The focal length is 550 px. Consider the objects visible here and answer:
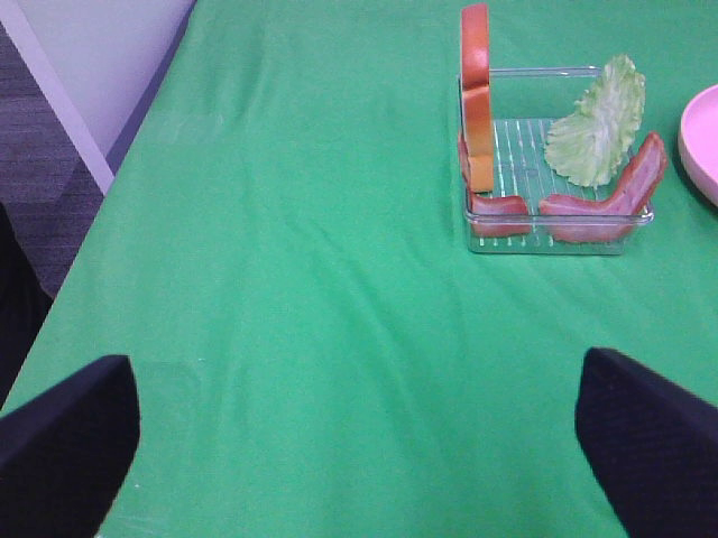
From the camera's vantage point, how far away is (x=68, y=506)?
0.094 m

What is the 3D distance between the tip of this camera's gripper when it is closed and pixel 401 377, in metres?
0.274

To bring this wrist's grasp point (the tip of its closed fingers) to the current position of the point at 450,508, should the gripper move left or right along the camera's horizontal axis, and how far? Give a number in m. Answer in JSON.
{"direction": "right", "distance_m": 0.056}

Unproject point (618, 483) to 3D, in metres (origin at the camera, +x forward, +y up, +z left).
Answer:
(0.106, -0.046, -0.050)

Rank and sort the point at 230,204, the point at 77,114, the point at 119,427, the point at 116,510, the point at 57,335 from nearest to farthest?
the point at 119,427 → the point at 116,510 → the point at 57,335 → the point at 230,204 → the point at 77,114

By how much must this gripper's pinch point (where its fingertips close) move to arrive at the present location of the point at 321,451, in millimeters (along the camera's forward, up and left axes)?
(237, -101, 23)

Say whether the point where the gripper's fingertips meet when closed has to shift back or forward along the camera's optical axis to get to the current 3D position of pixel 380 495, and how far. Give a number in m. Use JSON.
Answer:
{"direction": "forward", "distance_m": 0.217}

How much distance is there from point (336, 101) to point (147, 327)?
0.309 m

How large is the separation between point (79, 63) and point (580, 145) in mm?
488

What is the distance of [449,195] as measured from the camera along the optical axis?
0.496 meters

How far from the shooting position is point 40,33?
499 millimetres

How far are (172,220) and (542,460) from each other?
0.355m

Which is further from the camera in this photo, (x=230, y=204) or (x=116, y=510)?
(x=230, y=204)

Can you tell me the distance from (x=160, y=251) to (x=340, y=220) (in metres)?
0.156

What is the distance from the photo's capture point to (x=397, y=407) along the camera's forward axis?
14.67 inches

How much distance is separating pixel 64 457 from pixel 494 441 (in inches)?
12.15

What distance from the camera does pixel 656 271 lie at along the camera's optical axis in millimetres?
429

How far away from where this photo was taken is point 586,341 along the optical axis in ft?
1.296

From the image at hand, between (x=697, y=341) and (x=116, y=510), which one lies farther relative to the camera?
(x=697, y=341)

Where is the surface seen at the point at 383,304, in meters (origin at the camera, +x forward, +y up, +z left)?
(0.425, -0.046, -0.020)

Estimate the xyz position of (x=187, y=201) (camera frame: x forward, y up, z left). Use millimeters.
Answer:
(512, 40, 156)

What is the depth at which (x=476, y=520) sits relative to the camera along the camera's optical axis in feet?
1.070

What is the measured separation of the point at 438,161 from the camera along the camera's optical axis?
0.524 metres

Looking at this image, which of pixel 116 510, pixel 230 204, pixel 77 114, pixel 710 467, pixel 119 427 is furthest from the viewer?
pixel 77 114

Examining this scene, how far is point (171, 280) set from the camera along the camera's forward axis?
0.455 meters

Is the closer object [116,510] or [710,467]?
[710,467]

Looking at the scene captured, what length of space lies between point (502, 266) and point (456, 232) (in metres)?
0.049
